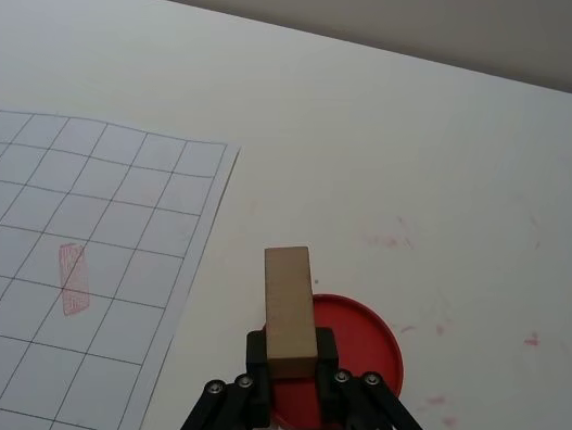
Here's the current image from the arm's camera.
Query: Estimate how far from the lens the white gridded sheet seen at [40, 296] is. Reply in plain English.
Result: 0.190 metres.
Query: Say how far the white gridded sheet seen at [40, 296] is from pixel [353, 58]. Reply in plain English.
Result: 0.239 metres
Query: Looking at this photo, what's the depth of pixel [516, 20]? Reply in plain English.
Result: Somewhere near 0.308 metres.
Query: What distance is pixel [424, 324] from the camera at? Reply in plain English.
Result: Somewhere near 0.195 metres.
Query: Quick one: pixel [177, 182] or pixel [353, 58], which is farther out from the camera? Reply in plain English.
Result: That's pixel [353, 58].
